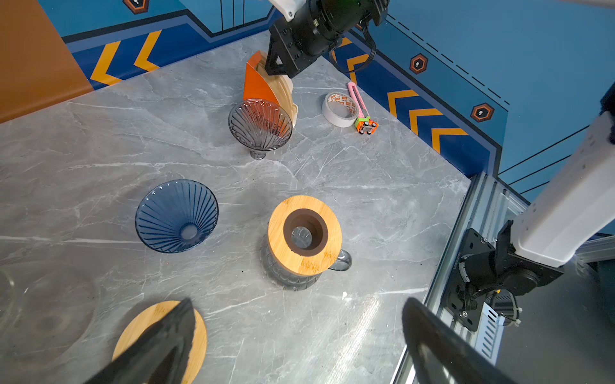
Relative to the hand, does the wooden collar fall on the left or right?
right
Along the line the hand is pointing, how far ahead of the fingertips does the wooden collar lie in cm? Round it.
roughly 18 cm
